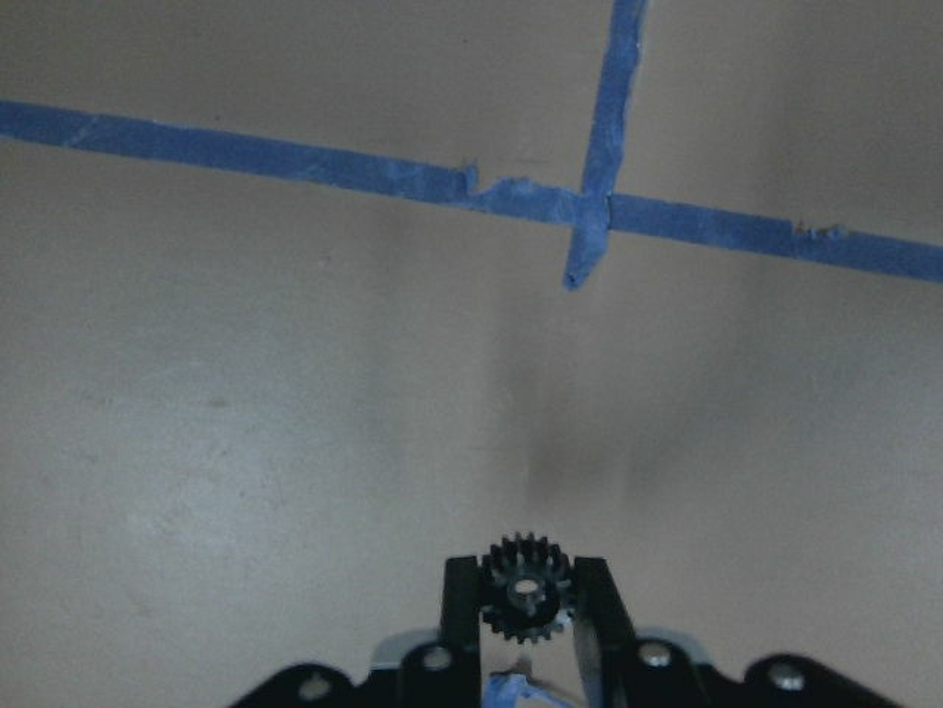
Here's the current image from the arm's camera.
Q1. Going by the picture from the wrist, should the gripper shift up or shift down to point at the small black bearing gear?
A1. up

